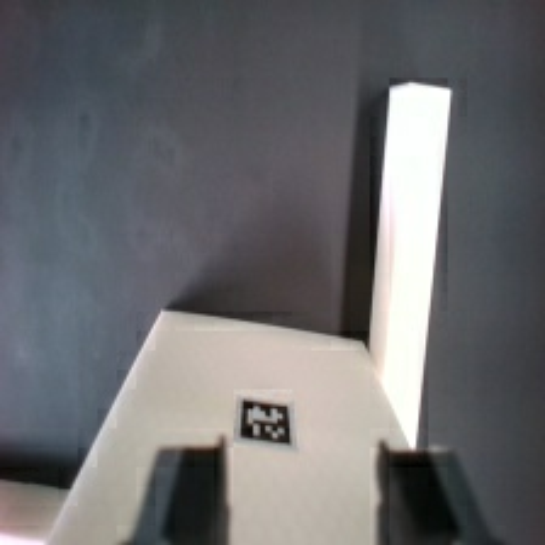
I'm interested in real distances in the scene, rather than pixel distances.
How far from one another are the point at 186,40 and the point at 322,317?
0.117m

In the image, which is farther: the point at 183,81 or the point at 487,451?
the point at 487,451

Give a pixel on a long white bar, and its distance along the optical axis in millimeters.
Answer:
(414,220), 194 millimeters

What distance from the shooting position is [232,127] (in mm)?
214

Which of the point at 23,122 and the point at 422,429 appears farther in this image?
the point at 422,429

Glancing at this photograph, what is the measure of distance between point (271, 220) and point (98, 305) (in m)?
0.103

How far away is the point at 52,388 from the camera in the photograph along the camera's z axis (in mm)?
227

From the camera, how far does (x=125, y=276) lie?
0.221m

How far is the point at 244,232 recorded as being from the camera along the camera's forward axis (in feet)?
0.726

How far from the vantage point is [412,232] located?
19.5 centimetres

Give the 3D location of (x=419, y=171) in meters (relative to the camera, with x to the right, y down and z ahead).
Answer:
(0.071, -0.027, 0.191)

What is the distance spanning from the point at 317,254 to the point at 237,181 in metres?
0.052

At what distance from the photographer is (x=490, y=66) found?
21.7cm

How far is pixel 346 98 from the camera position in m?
0.215

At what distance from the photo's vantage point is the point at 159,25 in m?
0.206

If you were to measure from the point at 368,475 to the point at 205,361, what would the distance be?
0.273 feet

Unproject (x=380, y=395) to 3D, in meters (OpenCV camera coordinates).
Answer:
(0.051, 0.035, 0.187)
